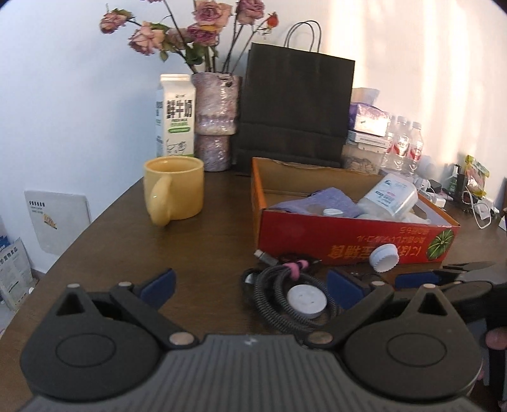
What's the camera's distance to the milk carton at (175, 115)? 45.9 centimeters
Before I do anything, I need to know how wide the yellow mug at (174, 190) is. 9.4 centimeters
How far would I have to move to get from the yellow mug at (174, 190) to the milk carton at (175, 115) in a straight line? 22.8 centimeters
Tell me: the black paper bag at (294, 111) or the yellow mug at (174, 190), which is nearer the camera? the yellow mug
